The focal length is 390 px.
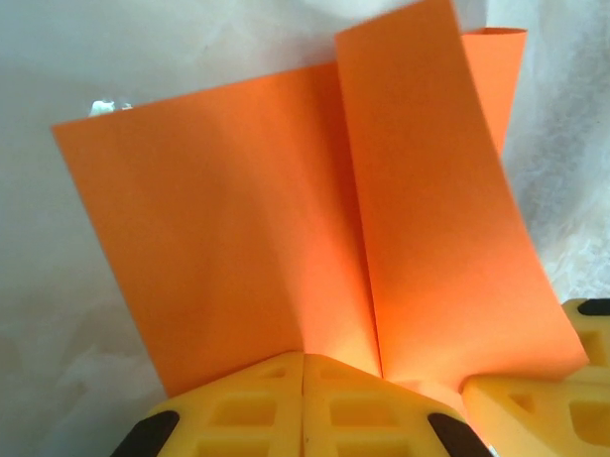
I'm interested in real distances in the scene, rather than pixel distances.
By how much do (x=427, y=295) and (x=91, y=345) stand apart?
65mm

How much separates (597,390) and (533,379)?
0.012 metres

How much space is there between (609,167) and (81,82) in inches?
8.74

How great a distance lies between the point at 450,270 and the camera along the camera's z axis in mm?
81

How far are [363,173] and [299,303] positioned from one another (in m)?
0.030

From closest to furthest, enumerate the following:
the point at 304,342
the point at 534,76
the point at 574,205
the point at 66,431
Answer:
the point at 66,431 < the point at 304,342 < the point at 534,76 < the point at 574,205

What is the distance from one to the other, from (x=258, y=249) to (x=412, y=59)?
0.139 feet

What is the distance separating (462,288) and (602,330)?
0.142 feet

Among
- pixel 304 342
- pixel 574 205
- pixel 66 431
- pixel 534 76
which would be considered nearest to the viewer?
pixel 66 431

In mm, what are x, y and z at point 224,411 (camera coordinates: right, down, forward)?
(-14, 33, 70)

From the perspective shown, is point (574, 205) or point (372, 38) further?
point (574, 205)

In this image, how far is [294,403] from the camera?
2.62 inches

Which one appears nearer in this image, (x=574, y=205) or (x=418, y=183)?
(x=418, y=183)

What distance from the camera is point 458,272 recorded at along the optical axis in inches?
3.18

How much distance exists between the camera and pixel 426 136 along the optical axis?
0.070 m

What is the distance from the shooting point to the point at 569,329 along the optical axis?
86mm

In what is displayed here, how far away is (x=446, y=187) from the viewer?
7.3cm

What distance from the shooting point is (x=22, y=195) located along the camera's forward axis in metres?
0.047

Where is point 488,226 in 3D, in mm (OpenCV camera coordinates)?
(36, 0, 76)

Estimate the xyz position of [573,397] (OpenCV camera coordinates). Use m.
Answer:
(0.058, 0.036, 0.084)

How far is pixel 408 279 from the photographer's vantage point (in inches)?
3.30

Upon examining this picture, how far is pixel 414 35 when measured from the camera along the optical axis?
0.066 m

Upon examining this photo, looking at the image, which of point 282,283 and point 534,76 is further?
point 534,76
